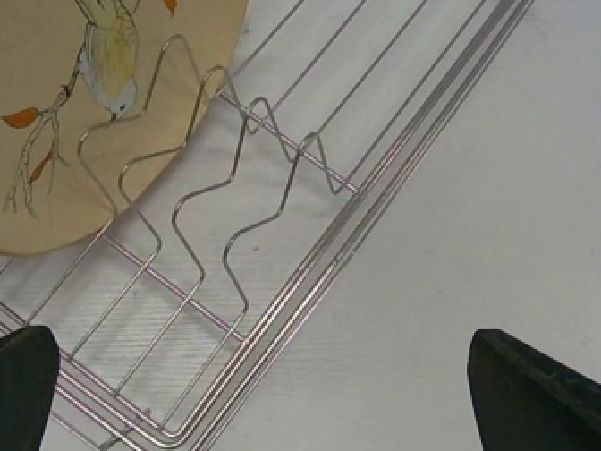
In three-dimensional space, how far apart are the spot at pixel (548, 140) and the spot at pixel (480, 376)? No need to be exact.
~351mm
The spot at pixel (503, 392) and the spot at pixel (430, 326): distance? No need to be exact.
~292mm
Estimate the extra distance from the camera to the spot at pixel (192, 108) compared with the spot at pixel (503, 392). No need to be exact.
~265mm
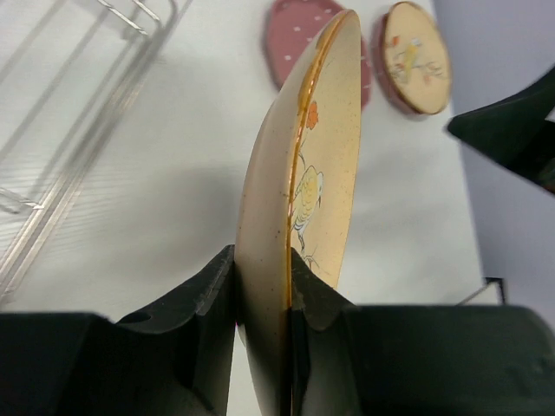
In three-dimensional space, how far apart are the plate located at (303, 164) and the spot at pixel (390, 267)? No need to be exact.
~422mm
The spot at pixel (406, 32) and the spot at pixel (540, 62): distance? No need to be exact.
~268mm
